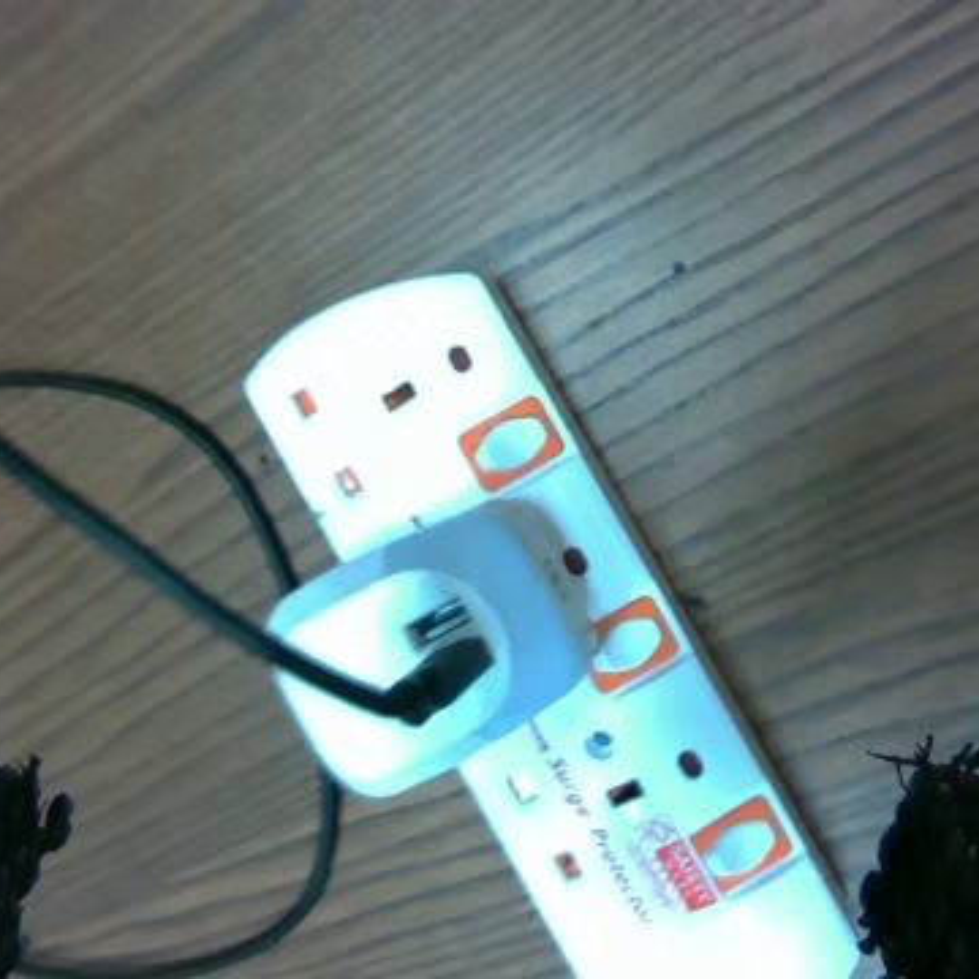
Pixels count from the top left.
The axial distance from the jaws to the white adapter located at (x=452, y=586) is 0.08m.
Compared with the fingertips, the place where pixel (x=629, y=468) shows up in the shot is higher.
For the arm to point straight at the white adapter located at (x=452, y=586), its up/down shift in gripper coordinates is 0.02m down.
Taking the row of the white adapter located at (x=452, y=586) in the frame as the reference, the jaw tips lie below it.
